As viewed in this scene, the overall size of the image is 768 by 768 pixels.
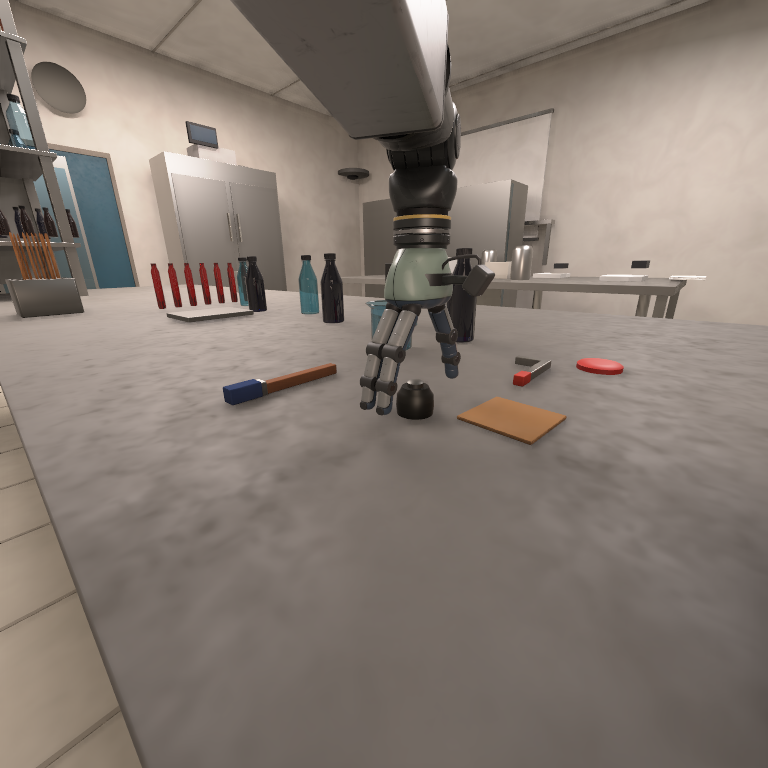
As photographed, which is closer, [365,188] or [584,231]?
[584,231]

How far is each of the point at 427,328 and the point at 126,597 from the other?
869mm

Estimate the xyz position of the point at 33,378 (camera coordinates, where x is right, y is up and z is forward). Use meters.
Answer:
(-0.577, 0.009, 0.587)

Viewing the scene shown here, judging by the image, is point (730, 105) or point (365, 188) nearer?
point (730, 105)

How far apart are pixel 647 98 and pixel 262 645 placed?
554.3 cm

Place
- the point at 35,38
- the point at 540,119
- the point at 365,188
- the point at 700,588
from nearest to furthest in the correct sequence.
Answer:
the point at 700,588, the point at 35,38, the point at 540,119, the point at 365,188

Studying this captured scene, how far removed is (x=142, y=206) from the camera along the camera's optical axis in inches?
165.74

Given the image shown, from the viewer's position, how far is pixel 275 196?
4765mm

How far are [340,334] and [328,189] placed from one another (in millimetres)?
6136

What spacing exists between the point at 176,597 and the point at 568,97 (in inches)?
227.44

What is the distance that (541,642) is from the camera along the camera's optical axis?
172mm

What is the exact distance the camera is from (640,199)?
400.0 cm

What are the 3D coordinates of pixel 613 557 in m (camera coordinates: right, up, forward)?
(0.142, -0.107, 0.220)

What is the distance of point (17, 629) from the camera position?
3.460 ft

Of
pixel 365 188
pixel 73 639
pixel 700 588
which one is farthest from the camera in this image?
pixel 365 188

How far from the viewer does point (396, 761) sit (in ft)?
0.432

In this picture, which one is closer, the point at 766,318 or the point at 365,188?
the point at 766,318

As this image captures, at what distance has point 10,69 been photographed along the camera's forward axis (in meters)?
2.036

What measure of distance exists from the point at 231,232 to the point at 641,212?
4790 millimetres

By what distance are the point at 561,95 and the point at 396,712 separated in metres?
5.815

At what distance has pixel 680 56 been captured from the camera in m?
3.531

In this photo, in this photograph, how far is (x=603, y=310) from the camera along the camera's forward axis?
4502 mm

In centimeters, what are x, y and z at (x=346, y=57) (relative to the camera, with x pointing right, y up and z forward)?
(-1.9, 16.1, 17.6)
